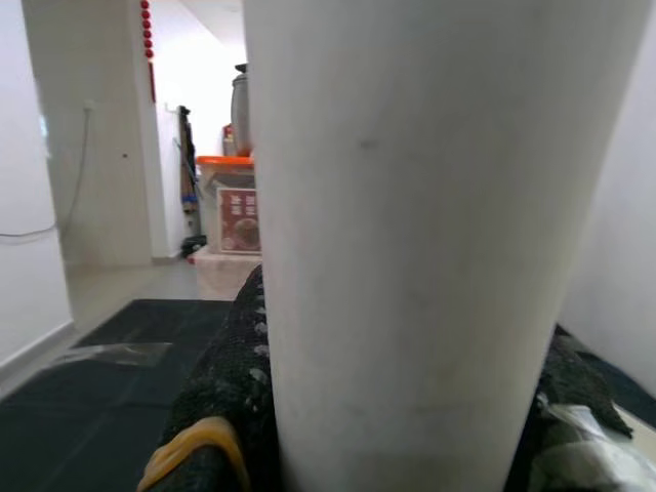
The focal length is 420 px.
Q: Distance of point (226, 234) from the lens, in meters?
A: 1.110 m
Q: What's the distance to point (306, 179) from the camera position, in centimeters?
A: 5.2 cm
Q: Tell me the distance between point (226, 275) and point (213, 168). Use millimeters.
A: 285 mm
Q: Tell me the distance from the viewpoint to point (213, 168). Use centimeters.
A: 109.0 cm
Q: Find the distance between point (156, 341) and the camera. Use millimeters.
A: 640 mm
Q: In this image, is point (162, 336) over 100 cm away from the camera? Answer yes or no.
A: no
